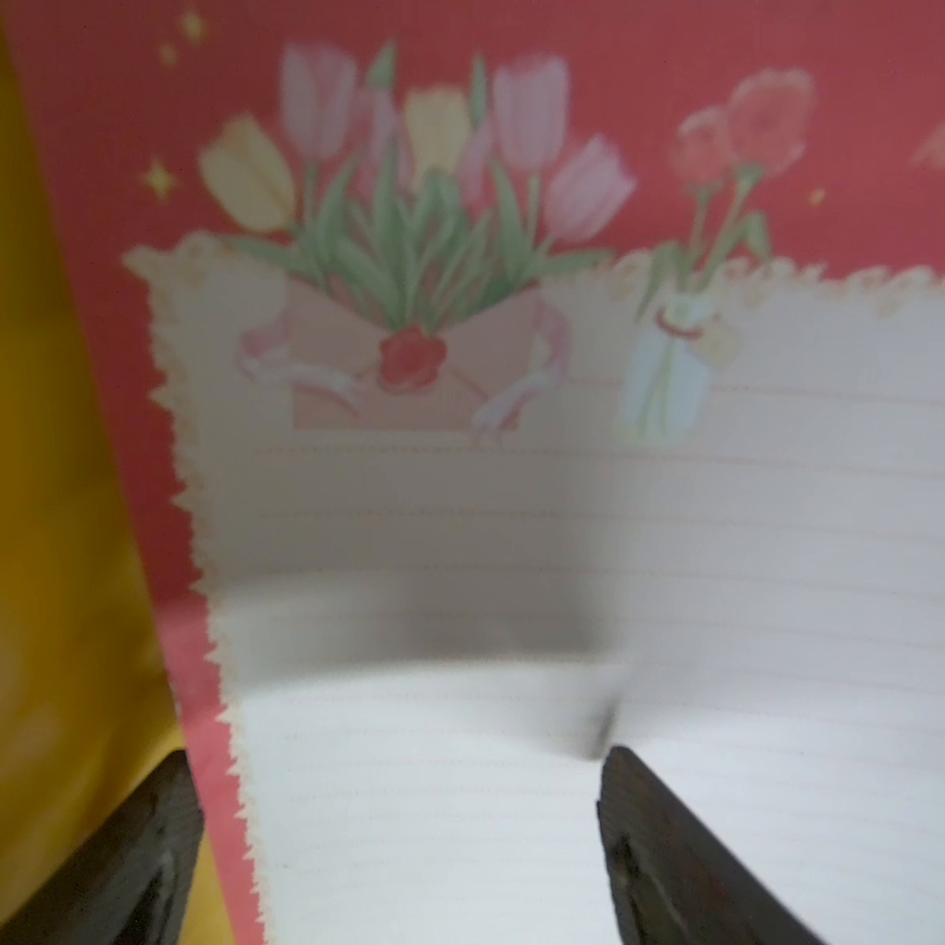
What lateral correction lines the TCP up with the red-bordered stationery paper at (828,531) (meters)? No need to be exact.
0.06 meters right

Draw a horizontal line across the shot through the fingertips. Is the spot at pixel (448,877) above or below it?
below

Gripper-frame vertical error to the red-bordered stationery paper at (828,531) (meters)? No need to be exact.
0.05 meters up

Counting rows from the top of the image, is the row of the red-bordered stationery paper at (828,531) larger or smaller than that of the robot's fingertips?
smaller

